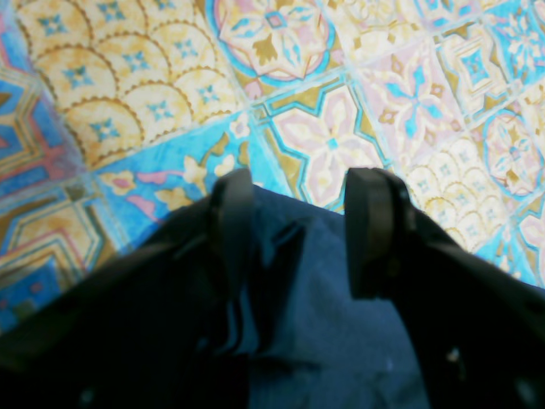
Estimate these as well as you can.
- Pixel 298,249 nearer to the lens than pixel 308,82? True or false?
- True
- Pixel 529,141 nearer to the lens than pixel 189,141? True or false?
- False
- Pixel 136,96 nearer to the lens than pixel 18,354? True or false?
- False
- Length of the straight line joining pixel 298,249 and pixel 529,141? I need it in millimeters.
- 277 mm
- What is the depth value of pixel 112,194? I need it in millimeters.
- 163 mm
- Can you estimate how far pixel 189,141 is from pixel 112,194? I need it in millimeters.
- 47 mm
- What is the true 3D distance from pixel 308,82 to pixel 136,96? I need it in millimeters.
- 104 mm
